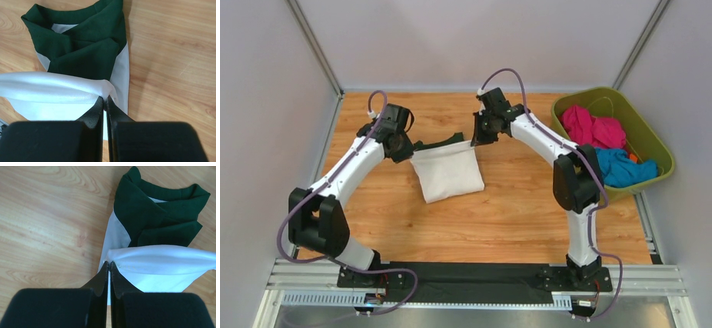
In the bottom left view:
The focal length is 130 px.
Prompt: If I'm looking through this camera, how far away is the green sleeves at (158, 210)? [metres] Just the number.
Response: 0.249

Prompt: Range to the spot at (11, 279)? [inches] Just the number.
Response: 10.0

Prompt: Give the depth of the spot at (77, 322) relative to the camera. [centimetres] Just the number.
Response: 2.9

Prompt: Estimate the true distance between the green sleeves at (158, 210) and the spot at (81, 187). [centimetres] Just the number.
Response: 14.7

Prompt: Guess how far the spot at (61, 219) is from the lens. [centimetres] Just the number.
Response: 23.7

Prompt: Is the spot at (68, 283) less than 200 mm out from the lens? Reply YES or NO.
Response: NO

